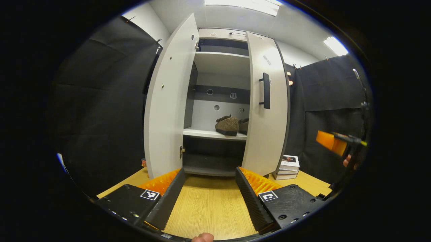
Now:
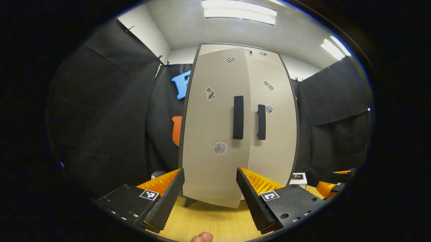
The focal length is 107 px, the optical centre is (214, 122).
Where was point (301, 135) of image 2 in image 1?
[296, 119]
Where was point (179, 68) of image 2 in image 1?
hidden
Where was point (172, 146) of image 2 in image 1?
hidden
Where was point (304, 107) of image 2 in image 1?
[300, 93]
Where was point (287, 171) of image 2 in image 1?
[277, 148]
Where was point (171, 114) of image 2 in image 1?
hidden
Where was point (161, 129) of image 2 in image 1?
hidden
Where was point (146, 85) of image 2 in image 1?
[144, 66]
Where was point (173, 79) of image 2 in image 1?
hidden
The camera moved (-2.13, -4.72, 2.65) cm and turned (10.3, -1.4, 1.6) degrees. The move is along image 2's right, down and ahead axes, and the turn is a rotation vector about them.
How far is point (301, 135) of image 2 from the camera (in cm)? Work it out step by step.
Match in image 1: (296, 119)
Lens distortion: too large to triangulate
Depth by eye ≈ 79.9 cm
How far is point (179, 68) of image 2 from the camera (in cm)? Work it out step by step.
Match in image 1: hidden, so can't triangulate
Depth by eye ≈ 106.3 cm
